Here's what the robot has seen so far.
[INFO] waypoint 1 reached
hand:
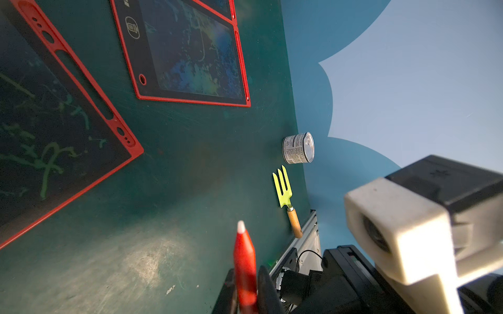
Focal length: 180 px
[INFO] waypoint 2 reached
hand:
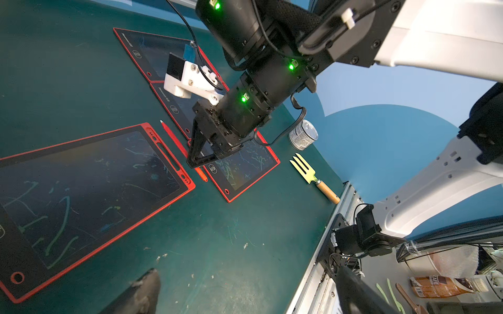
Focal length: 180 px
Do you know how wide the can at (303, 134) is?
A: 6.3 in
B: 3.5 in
B
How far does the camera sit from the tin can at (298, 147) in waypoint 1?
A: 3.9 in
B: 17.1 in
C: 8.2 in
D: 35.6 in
B
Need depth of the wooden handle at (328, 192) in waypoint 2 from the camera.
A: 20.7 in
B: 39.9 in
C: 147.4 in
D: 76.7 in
A
